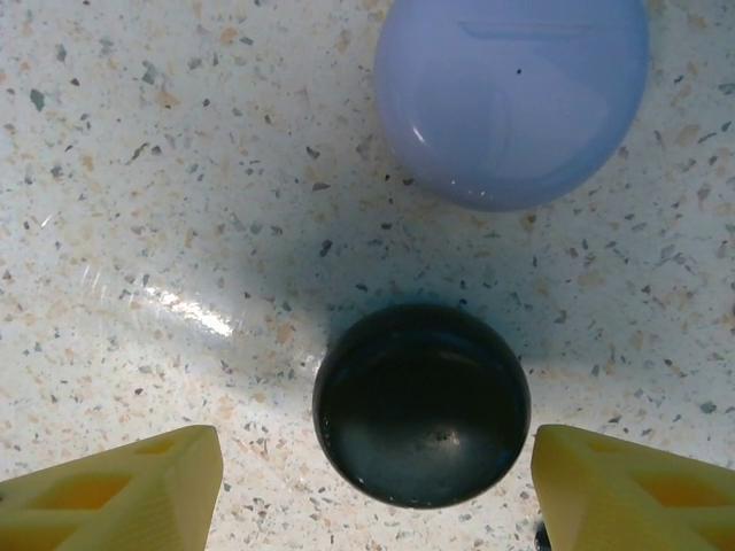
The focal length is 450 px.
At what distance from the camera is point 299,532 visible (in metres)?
0.130

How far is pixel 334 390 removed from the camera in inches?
3.80

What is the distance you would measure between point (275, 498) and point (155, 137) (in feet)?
0.329

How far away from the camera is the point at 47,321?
0.379 feet

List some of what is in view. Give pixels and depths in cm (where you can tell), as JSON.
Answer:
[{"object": "purple case", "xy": [511, 96], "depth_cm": 7.7}, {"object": "black case", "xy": [422, 404], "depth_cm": 9.4}, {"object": "table", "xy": [139, 172], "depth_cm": 10.4}, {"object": "dark fragment", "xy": [540, 535]}]

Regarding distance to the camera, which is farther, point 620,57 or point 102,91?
point 102,91

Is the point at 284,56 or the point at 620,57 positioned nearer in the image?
the point at 620,57

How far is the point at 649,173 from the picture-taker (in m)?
0.098

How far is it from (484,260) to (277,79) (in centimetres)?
6.1

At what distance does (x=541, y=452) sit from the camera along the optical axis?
0.089m

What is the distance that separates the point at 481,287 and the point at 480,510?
0.065m

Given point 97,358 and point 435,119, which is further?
point 97,358

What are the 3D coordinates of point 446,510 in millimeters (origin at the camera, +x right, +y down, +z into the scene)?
(22, 64, 125)

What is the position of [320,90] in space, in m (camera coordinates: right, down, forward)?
(-0.010, -0.041, 0.097)

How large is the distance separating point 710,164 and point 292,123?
0.092 meters

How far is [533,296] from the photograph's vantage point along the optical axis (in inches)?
4.21

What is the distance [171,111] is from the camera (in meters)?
0.100

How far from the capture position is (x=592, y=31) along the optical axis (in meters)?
0.074
